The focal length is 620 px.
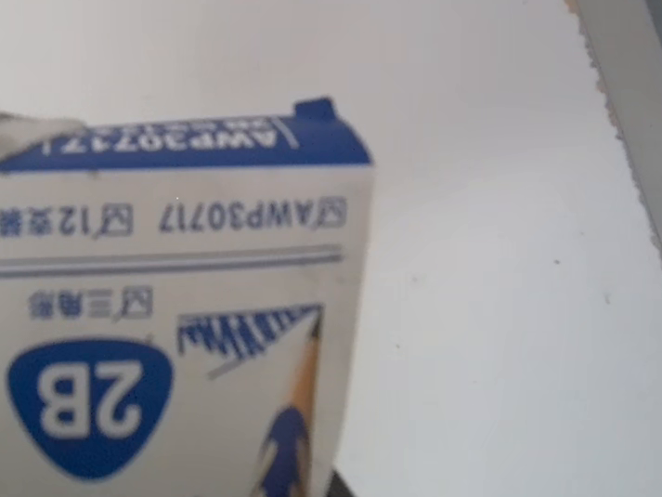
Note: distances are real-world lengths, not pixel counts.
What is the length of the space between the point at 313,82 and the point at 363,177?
4.35 inches

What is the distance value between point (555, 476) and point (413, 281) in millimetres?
59

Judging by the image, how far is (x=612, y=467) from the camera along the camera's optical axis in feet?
0.67

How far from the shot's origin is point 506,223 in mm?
194

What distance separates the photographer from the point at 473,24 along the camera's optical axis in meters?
0.19

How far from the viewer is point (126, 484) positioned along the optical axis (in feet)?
0.24

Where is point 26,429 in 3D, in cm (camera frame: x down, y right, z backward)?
(1.9, -3.4, -6.8)

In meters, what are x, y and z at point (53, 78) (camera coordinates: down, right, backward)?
(-0.044, -0.077, -0.161)

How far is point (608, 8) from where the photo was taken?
20.6 centimetres

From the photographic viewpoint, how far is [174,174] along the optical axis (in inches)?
2.62

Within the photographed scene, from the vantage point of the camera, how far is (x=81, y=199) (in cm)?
6.3

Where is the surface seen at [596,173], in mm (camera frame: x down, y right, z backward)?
(-21, 69, -199)

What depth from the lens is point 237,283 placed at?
0.233 feet

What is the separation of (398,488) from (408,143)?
87 millimetres

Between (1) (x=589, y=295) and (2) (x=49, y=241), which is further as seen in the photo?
(1) (x=589, y=295)

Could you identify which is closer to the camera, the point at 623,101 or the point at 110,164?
the point at 110,164

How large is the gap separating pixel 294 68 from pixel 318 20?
15 mm

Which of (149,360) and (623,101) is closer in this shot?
(149,360)

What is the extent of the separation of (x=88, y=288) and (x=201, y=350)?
0.56 inches

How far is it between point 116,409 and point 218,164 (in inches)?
1.10

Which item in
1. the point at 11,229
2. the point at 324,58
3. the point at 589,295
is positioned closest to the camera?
the point at 11,229

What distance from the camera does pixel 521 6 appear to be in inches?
7.57

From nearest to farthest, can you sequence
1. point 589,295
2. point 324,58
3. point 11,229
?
point 11,229, point 324,58, point 589,295
